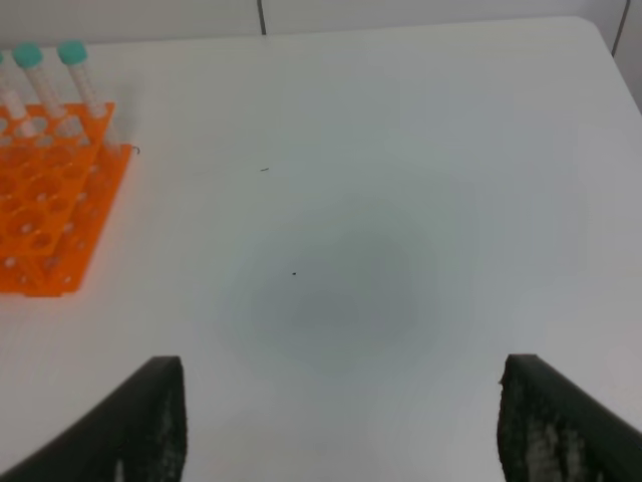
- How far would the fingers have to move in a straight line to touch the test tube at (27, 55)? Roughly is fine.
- around 446 mm
